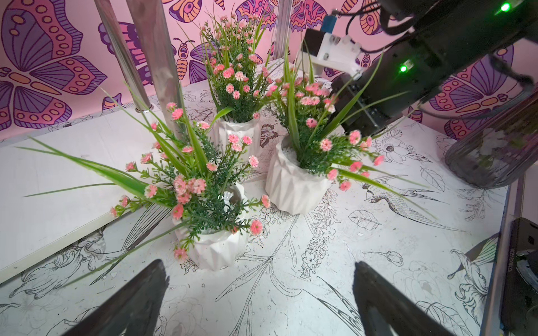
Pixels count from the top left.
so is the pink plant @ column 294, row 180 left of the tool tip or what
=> nope
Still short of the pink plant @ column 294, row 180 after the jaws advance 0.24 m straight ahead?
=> nope
